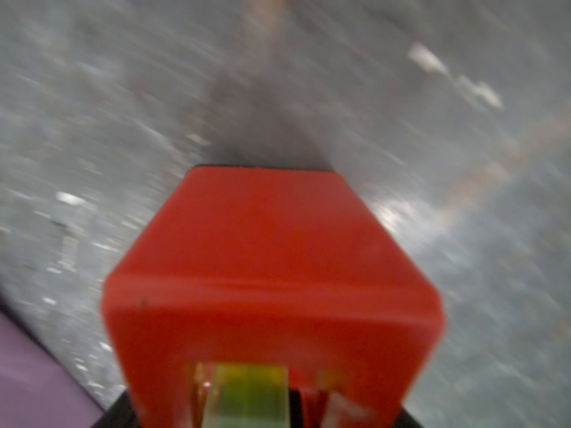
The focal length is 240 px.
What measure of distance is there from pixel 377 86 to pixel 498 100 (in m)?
0.041

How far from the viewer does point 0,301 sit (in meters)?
0.137

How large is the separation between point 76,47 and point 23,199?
80mm

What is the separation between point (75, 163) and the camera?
3.95 inches

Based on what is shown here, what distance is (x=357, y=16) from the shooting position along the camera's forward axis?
82mm

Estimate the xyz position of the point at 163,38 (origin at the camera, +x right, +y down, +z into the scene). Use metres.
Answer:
(-0.045, -0.060, 0.083)

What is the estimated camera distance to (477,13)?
0.082 m

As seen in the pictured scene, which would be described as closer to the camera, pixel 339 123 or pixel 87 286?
pixel 339 123

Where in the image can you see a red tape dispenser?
(270, 260)

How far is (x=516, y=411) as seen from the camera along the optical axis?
0.154m

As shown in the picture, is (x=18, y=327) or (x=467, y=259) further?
(x=18, y=327)

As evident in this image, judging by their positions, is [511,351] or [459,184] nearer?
[459,184]

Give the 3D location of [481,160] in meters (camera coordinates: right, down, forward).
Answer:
(0.073, -0.019, 0.100)

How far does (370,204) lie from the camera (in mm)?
107

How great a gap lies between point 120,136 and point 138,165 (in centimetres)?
1.3

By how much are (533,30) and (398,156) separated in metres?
0.048

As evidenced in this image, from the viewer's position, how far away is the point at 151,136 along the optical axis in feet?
0.315

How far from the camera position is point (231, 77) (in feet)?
0.289
